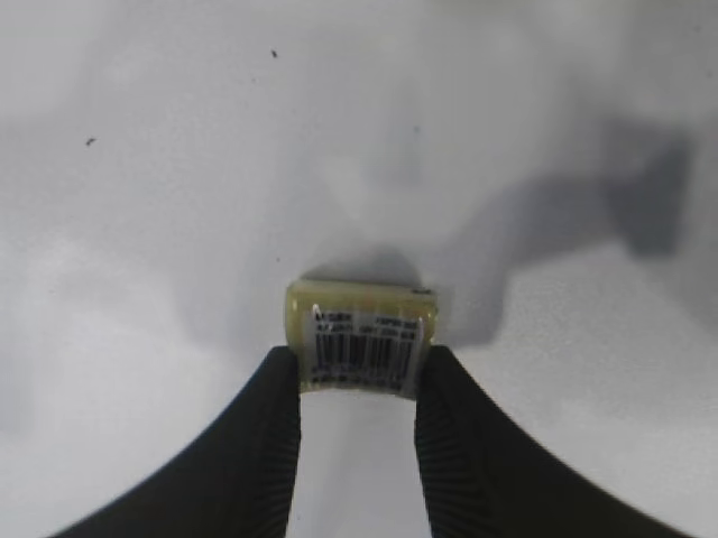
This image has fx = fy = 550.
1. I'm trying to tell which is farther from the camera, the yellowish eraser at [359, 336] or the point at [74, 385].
the point at [74, 385]
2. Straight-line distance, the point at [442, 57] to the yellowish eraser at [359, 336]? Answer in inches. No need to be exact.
2 in
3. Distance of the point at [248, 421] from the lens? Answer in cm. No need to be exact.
9 cm
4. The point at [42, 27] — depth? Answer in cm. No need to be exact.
11 cm
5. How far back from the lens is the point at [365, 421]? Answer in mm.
134 mm
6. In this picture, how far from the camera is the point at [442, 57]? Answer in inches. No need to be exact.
4 in
